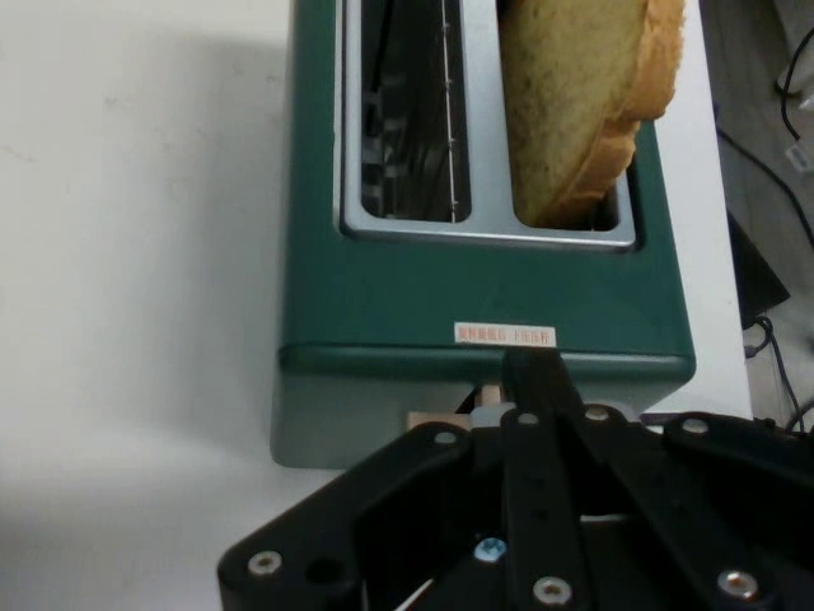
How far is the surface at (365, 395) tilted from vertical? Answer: 0°
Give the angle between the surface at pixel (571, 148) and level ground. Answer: 82°
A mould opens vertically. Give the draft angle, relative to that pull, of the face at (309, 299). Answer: 78°
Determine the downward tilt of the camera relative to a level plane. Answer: 66°
